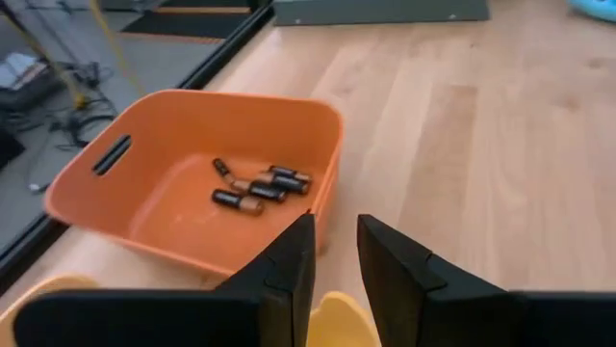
Is the pointing axis of your fingers within 0.03 meters of the copper-topped dark battery seen at <255, 188>? Return a boolean.
Answer: False
How far does the hand have to reach forward to get level with the copper-topped dark battery seen at <255, 188>? Measure in m. Round it. Digits only.
Answer: 0.16
